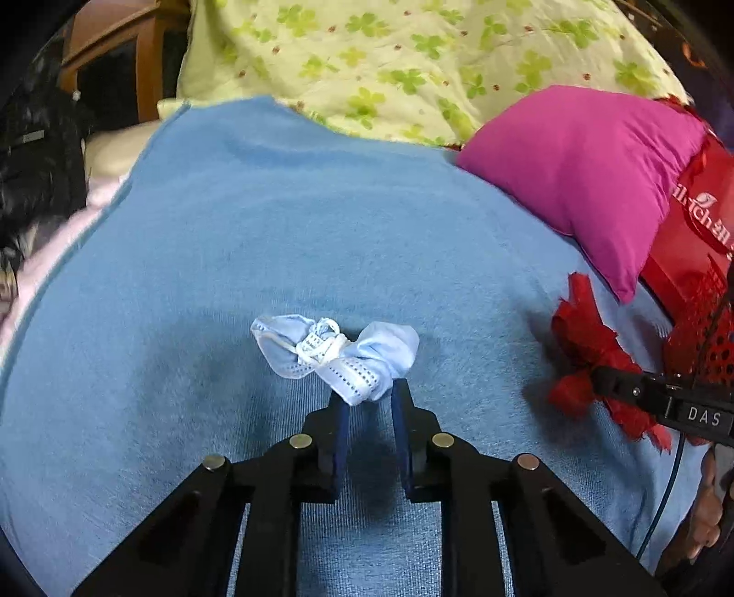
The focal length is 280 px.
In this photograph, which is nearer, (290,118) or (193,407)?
(193,407)

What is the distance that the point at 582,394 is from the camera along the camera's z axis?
12.7 centimetres

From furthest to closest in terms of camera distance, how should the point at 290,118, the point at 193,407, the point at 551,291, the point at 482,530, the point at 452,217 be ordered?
1. the point at 290,118
2. the point at 452,217
3. the point at 551,291
4. the point at 193,407
5. the point at 482,530

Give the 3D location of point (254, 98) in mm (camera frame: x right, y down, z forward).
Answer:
(-206, -399, 373)

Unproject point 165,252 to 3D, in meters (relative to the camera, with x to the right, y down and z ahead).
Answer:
(-0.179, -0.056, 0.201)

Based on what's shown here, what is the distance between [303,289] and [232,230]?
105 millimetres

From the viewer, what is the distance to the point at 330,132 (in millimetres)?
452

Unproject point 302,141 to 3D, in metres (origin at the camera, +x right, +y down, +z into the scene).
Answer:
(-0.103, -0.281, 0.385)

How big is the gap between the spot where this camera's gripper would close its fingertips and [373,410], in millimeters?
17

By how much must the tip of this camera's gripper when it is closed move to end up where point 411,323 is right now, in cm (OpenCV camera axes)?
(2.9, -3.0, 4.9)

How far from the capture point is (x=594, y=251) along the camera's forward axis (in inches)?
10.32

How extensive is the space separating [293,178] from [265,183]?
3.5 centimetres

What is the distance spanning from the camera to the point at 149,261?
191mm

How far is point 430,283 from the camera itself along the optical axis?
0.207m

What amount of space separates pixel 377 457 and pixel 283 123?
50.0 centimetres

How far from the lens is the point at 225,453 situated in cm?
11.3

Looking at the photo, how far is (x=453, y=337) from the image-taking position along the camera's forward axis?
175 mm

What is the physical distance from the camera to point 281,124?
0.385 metres

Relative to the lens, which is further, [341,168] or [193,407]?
[341,168]

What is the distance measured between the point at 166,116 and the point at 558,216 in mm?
825

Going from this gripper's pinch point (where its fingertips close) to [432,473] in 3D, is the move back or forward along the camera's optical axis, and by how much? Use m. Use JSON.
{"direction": "back", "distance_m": 0.059}

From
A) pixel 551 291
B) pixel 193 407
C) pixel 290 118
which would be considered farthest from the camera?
pixel 290 118

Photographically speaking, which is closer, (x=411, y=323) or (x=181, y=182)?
(x=411, y=323)

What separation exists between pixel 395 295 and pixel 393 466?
0.371 feet

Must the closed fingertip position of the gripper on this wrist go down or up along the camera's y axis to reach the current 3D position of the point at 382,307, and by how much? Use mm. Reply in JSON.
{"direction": "up", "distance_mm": 40}

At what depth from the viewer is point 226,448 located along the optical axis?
11.5 cm
